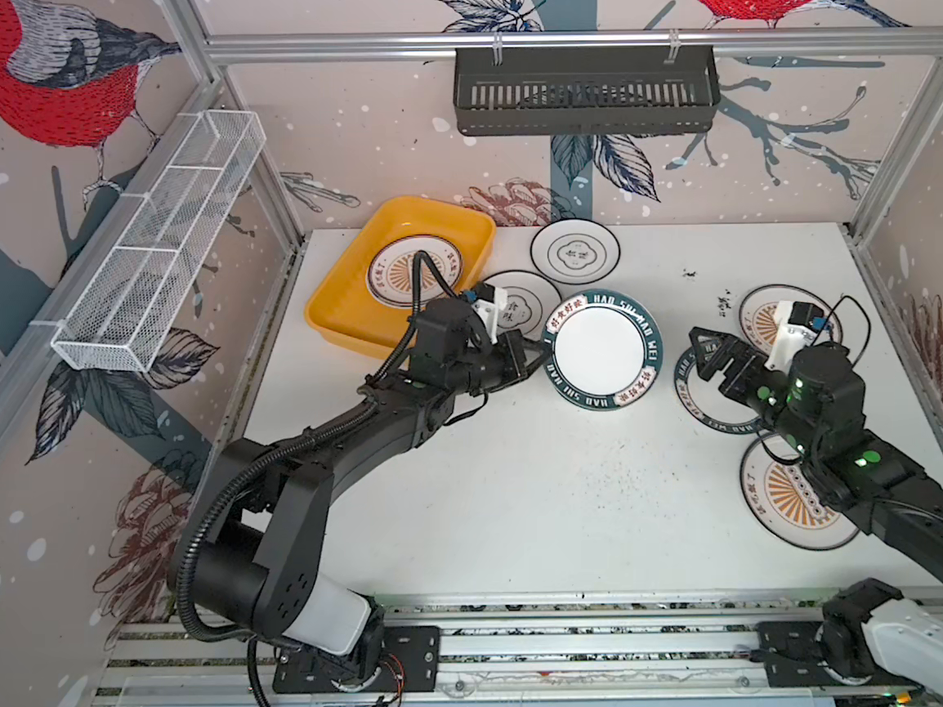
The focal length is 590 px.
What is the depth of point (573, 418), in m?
0.957
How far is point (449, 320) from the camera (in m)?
0.687
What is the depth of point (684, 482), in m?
0.898
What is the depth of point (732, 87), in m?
1.031
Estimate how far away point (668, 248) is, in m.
1.193
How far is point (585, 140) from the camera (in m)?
1.118
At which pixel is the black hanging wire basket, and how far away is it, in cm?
(673, 90), 95.0 cm
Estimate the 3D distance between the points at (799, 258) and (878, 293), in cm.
17.3
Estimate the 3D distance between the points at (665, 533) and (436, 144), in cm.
77.1
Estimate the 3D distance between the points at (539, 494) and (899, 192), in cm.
89.2
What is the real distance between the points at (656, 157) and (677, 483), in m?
0.600
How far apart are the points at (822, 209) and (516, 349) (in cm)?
79.5
